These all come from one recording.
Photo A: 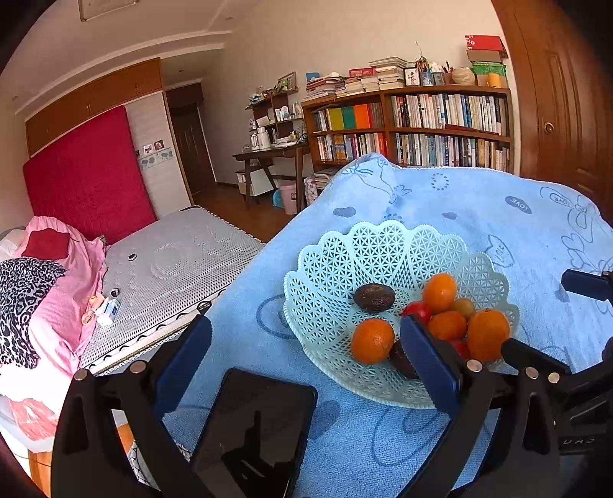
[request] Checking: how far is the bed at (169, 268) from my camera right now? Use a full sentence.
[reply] The bed at (169, 268) sits 1.127 m from the camera.
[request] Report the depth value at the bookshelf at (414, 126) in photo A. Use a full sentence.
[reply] The distance from the camera to the bookshelf at (414, 126) in photo A is 1.216 m.
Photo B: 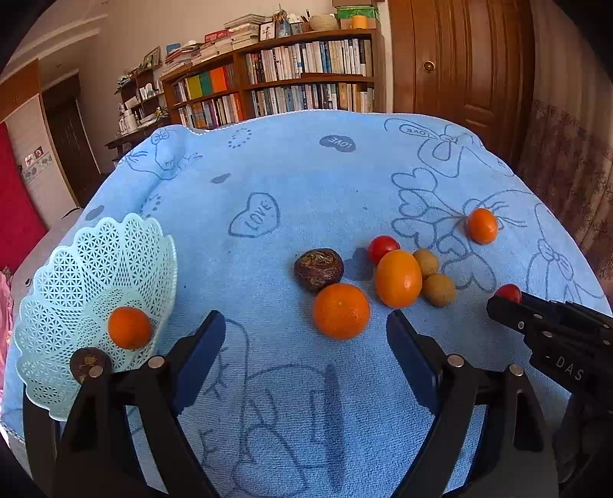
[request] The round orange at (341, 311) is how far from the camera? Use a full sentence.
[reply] The camera is separated from the round orange at (341, 311) by 0.143 m.
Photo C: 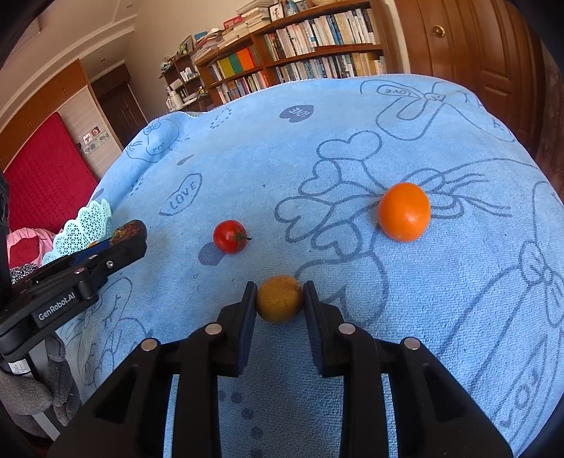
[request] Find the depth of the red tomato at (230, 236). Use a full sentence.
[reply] In camera coordinates, the red tomato at (230, 236) has a depth of 0.162 m.
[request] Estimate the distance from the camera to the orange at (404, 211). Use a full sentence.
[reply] Measured from the camera, the orange at (404, 211) is 0.117 m away.
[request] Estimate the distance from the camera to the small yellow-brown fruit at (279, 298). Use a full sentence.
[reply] The estimated depth of the small yellow-brown fruit at (279, 298) from the camera is 0.106 m.
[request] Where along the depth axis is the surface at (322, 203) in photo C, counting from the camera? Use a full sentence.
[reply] From the lens, the surface at (322, 203) in photo C is about 0.178 m away.
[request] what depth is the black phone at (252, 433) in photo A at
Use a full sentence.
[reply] The black phone at (252, 433) in photo A has a depth from the camera of 0.130 m.
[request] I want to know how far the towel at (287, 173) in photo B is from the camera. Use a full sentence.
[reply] Relative to the camera, the towel at (287, 173) in photo B sits at a depth of 0.324 m.
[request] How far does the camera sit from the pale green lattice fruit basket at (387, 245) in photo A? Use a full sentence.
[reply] The camera sees the pale green lattice fruit basket at (387, 245) in photo A at a depth of 0.270 m.
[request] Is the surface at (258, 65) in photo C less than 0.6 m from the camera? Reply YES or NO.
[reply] NO
